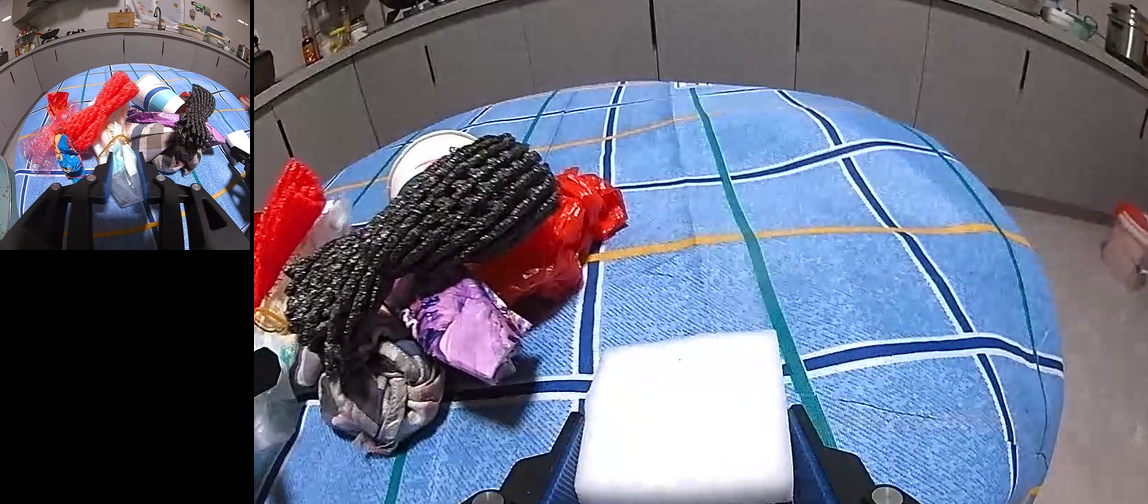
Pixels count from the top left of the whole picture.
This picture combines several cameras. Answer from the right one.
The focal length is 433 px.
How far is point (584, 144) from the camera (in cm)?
31.9
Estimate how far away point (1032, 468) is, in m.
0.134
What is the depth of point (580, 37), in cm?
112.6
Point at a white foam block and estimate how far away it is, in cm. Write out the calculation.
Pixel: (685, 383)
Opposite edges: (581, 436), (788, 427)
Size in the image = sqrt((788 - 581)^2 + (436 - 427)^2) = 207 px
True size ≈ 5.4 cm
Depth = focal length * true size / size in the image = 433 * 5.4 / 207 = 11.3 cm
